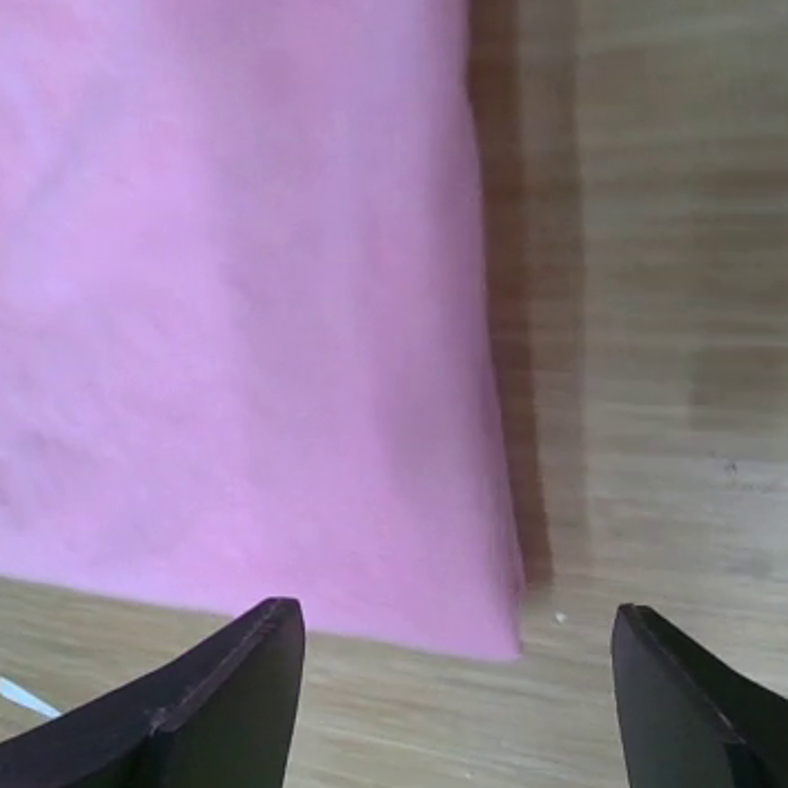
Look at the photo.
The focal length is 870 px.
Looking at the gripper, you'd find the small white scrap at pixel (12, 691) off to the left in this shot.
Vertical direction in the photo, the pink cloth at pixel (121, 283) to the small white scrap: down.
To line up with the gripper, the pink cloth at pixel (121, 283) should be shifted sideways, as seen in the image, to the right.
In terms of distance from the viewer, the pink cloth at pixel (121, 283) is, compared with the small white scrap, closer.
